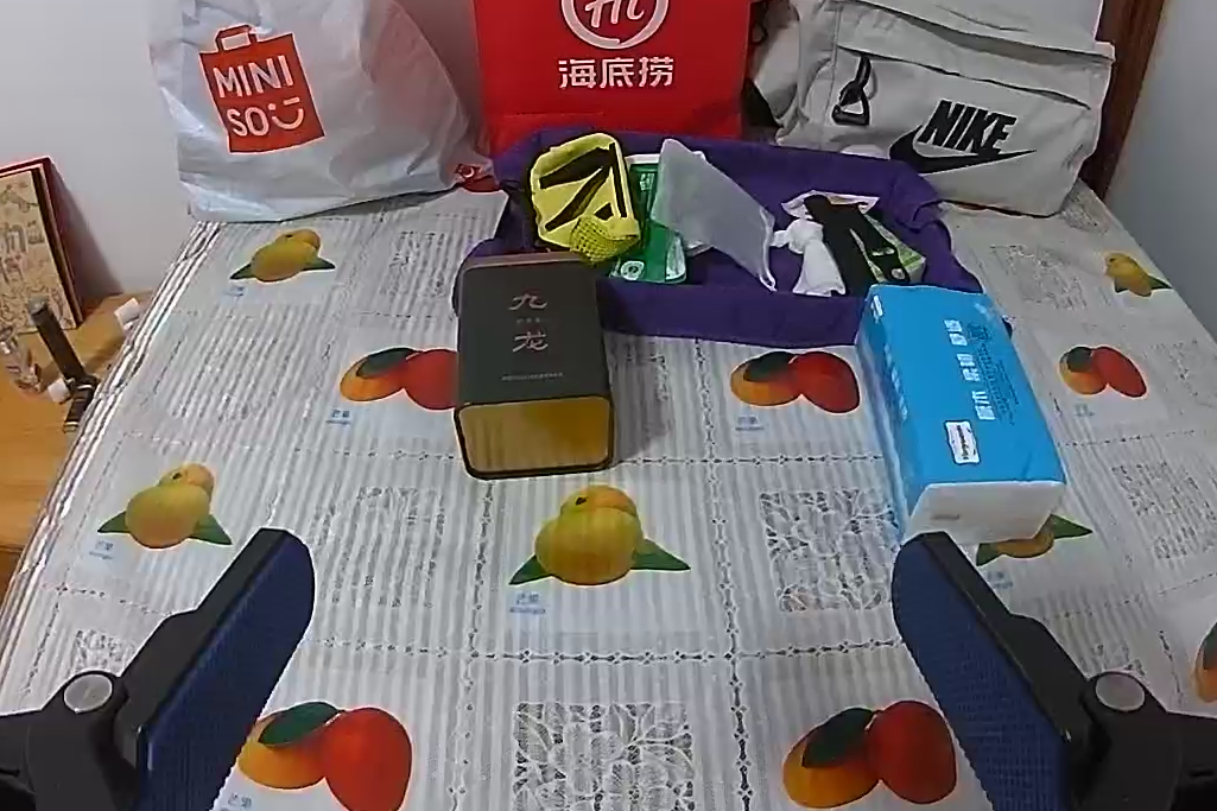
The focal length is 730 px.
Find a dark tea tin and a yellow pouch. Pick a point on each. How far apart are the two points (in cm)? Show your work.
Dark tea tin: at (531, 368), depth ≈ 37.1 cm
Yellow pouch: at (580, 204), depth ≈ 50.7 cm
Offset in the image plane ≈ 11.0 cm
Depth offset = 50.7 − 37.1 = 13.6 cm
Total distance = √(offset in the image plane² + depth offset²) = √(11.0² + 13.6²) = 17.5 cm
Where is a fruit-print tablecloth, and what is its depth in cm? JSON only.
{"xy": [615, 613], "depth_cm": 33.5}
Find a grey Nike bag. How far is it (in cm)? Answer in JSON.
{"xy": [936, 95], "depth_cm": 55.7}
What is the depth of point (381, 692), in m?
0.30
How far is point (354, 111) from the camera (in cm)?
50.6
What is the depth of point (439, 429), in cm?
42.2
